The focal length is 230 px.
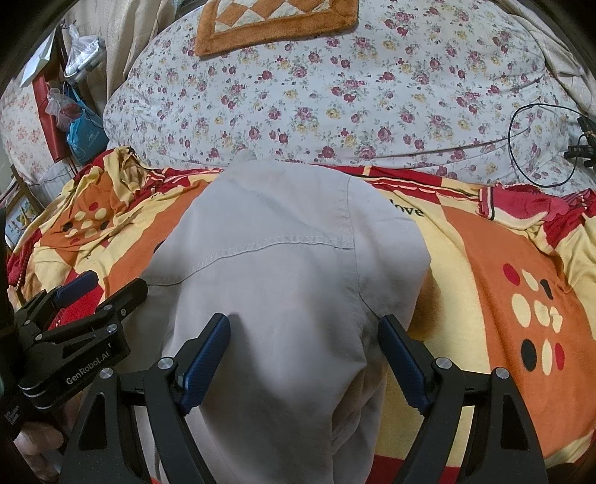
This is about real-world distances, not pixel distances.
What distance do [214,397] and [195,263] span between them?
101 millimetres

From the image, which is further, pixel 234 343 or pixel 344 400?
pixel 234 343

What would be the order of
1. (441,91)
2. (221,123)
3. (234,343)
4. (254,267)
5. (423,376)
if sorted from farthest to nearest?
(221,123) → (441,91) → (254,267) → (234,343) → (423,376)

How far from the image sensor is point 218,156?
1.524 feet

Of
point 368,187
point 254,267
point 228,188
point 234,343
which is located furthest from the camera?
point 228,188

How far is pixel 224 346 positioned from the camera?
103 mm

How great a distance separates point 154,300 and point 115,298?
1.46 inches

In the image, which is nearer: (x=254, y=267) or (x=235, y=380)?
(x=235, y=380)

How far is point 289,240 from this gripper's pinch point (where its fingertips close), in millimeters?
48

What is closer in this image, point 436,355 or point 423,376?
point 423,376

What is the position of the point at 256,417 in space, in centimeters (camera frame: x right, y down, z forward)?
(-2.1, 7.5, 8.5)

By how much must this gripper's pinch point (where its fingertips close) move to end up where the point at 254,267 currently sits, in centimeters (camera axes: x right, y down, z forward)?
(-2.9, -2.9, 0.7)

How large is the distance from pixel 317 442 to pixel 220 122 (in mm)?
556

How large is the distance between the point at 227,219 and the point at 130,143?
2.289ft

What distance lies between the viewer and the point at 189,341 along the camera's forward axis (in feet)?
0.284

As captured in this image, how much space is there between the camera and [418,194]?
0.334 m

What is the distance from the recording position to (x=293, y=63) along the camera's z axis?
14.18 inches

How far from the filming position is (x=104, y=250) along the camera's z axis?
303 millimetres

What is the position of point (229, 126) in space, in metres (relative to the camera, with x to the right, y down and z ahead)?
(-0.159, -0.282, 0.431)

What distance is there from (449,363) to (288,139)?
0.443m

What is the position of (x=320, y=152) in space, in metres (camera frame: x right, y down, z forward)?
(0.036, -0.195, 0.407)

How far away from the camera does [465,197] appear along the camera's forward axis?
318 mm

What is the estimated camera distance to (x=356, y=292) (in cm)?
12.1

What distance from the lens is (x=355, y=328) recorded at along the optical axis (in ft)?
0.355

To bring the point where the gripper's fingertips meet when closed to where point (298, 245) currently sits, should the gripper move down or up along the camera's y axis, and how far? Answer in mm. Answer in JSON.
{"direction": "up", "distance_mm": 42}

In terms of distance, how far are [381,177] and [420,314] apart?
27.2 centimetres

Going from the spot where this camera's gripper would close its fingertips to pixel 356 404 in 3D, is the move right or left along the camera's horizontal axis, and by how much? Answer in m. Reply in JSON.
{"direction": "right", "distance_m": 0.024}
